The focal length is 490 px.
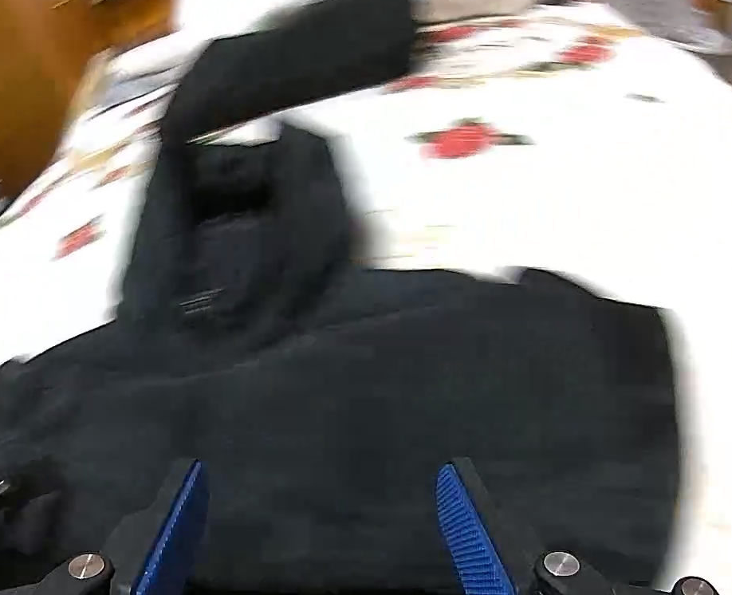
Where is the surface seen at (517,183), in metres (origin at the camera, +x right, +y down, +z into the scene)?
(0.146, -0.111, 0.449)

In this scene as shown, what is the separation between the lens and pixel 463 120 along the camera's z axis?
58.2 centimetres

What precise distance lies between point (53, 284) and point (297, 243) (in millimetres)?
460

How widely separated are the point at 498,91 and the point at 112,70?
4.037 ft

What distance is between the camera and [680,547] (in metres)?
0.180

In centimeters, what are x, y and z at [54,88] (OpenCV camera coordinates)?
(-93.9, -68.3, 120.0)

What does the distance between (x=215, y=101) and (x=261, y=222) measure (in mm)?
443

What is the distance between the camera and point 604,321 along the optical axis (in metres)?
0.210

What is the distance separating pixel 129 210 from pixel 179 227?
0.308 meters

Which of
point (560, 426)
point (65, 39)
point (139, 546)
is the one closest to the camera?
point (139, 546)

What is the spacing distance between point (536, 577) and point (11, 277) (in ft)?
2.904

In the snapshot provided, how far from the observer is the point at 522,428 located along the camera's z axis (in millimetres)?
187

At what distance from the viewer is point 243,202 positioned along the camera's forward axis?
1.606ft

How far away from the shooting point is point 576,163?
45.0 cm

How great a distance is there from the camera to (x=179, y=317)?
1.168 feet

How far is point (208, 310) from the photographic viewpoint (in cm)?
34.7

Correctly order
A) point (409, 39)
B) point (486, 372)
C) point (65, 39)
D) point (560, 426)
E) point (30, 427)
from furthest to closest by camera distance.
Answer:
point (65, 39) → point (409, 39) → point (30, 427) → point (486, 372) → point (560, 426)

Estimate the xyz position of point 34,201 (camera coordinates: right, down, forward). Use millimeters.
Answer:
(-771, -248, 952)

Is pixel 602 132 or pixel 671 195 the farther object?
pixel 602 132

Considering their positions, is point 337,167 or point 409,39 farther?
point 409,39

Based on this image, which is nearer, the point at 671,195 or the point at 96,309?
the point at 671,195

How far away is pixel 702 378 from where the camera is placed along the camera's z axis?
0.811ft

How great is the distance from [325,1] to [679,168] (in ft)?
2.089
